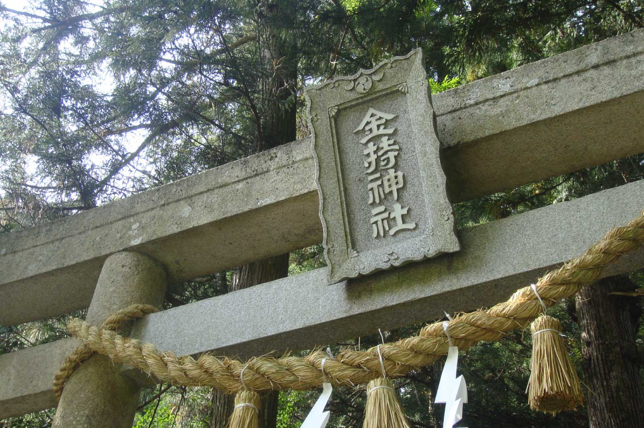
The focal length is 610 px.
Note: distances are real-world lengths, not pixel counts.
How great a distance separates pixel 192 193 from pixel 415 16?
7.10 ft

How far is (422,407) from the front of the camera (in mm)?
6387

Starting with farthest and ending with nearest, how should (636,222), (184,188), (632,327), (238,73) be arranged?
1. (632,327)
2. (238,73)
3. (184,188)
4. (636,222)

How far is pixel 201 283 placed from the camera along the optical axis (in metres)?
5.19

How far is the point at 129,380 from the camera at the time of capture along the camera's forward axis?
267 centimetres

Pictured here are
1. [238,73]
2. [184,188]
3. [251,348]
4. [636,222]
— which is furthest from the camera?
[238,73]

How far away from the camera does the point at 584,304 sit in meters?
4.92

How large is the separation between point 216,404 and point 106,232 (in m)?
1.68

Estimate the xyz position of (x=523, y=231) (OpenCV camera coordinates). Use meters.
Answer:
(0.71, 0.06, 2.16)

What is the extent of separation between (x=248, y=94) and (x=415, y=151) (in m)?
1.90

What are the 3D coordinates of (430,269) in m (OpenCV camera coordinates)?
(0.40, 0.20, 2.21)

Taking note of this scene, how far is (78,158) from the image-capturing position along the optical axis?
183 inches

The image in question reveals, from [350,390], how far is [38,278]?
4.17 meters

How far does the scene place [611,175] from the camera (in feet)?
17.4

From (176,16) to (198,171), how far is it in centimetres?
133

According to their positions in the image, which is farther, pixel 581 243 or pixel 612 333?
pixel 612 333

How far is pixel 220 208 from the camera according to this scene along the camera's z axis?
2.79 meters

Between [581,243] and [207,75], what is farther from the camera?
[207,75]

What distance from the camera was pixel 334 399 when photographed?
627 centimetres

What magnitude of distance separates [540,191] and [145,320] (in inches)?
163

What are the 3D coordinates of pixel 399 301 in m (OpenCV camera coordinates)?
(0.28, 0.32, 2.19)

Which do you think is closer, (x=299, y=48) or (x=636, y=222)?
(x=636, y=222)

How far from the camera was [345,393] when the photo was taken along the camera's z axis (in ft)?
21.6
